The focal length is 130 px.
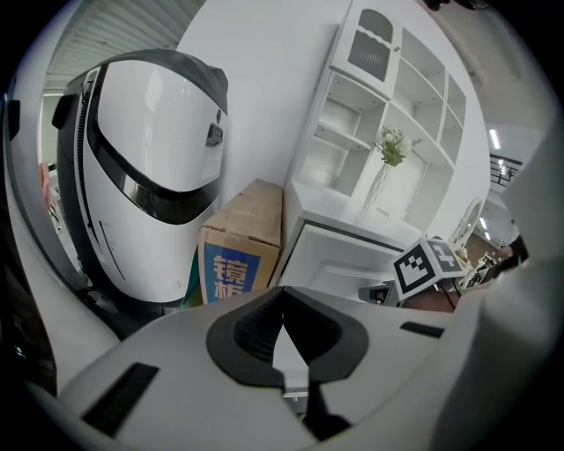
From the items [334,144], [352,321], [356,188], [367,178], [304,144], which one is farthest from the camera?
[367,178]

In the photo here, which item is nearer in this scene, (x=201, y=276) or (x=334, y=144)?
(x=201, y=276)

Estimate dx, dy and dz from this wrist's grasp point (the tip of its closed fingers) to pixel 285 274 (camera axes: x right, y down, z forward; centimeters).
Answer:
(0.0, 5.1, 15.5)

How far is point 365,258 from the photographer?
24.2cm

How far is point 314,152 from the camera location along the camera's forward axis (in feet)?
2.30

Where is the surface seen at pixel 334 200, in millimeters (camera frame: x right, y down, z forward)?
(168, -74, 400)

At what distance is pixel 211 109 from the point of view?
12.19 inches

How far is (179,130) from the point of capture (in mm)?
235

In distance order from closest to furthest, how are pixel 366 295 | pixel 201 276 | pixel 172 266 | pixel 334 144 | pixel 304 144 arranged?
1. pixel 366 295
2. pixel 201 276
3. pixel 172 266
4. pixel 304 144
5. pixel 334 144

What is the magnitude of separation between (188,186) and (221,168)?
48.9 centimetres

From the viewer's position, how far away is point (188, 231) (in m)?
0.37

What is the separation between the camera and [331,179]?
757 mm

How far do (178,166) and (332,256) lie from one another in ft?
1.37

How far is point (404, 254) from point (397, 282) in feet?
0.14

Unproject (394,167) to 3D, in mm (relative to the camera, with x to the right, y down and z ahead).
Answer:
(471, -233, 434)

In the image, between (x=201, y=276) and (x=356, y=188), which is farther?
(x=356, y=188)

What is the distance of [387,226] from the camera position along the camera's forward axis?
34.6 cm

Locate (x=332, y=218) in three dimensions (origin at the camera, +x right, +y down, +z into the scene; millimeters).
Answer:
(90, -10, 224)

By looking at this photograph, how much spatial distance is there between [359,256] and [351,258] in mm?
19

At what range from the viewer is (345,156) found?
693 mm

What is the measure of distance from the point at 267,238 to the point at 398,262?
22.1 cm

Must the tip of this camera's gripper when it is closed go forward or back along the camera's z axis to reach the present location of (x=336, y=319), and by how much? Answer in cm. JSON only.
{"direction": "back", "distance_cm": 5.1}

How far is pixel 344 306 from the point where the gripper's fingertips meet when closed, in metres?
0.05

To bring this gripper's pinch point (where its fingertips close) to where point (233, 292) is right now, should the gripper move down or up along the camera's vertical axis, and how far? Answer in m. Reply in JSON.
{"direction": "down", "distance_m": 0.108}

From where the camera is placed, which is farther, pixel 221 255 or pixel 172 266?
pixel 172 266

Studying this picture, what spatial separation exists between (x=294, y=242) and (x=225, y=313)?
18.5cm

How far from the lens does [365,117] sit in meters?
0.52
